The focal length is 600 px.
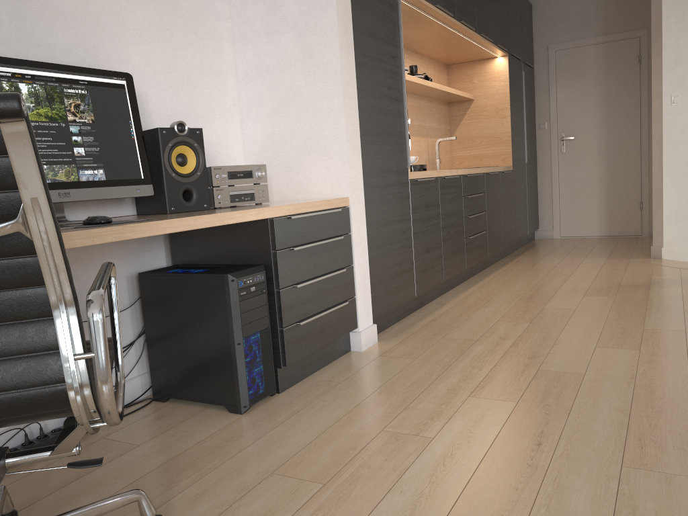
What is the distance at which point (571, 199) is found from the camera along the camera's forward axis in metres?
6.65

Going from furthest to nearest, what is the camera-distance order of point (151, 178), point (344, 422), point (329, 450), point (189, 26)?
point (189, 26) > point (151, 178) > point (344, 422) > point (329, 450)

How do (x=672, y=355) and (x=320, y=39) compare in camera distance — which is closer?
(x=672, y=355)

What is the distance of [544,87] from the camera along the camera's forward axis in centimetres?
661

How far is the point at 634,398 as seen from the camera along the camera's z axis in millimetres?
2083

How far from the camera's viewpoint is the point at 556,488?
1540 mm

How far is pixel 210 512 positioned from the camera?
5.07 ft

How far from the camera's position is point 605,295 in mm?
3699

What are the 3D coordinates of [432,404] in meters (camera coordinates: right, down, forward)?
(0.32, 0.53, 2.16)

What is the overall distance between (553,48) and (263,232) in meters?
5.40

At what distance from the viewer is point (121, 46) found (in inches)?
93.9

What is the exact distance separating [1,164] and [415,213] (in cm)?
278

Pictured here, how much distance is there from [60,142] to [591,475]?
1.91m

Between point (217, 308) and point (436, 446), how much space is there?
91cm

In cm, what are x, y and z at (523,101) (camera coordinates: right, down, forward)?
(186, -162, 616)

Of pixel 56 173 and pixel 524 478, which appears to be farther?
pixel 56 173

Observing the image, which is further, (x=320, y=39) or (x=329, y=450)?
(x=320, y=39)

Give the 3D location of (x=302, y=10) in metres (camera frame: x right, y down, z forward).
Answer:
(-0.19, -1.16, 2.78)

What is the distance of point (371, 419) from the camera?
207 cm

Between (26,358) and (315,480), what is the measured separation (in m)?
0.91

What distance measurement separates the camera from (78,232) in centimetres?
153

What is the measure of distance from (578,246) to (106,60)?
499 cm

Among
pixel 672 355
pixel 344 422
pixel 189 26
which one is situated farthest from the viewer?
pixel 189 26
